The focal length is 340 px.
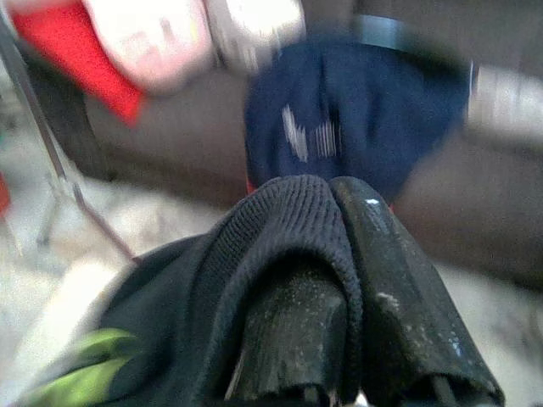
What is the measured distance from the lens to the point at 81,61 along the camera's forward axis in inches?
34.38

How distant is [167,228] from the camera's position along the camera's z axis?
1.17 meters

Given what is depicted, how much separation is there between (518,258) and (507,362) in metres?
0.29

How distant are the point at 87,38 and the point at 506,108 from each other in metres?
1.09

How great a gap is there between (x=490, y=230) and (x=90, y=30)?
114.3cm

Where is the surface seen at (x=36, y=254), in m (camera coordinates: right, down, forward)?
(-0.717, 0.162, 1.035)

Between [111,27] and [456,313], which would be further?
[111,27]

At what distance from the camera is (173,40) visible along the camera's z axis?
2.928ft

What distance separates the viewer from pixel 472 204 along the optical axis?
2.840 ft

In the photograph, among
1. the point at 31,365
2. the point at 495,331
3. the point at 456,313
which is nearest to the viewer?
the point at 456,313

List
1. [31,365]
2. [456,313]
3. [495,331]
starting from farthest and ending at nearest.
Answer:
[495,331]
[31,365]
[456,313]

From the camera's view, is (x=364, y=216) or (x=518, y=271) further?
(x=518, y=271)

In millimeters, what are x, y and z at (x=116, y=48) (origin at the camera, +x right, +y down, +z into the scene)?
(-386, -377, 845)

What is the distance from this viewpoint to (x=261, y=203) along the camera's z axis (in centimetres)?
7.9

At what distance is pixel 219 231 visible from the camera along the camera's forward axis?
0.294 feet

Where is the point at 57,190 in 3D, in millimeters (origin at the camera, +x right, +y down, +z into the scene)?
(-509, -26, 807)

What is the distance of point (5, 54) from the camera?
596 millimetres

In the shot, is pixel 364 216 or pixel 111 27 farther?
pixel 111 27

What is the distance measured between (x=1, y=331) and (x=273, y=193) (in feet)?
3.60

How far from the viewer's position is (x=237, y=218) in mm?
84

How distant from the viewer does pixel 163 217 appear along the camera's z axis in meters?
1.21

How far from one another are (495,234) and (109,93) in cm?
107.0

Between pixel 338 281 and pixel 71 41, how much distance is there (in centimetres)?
104.5
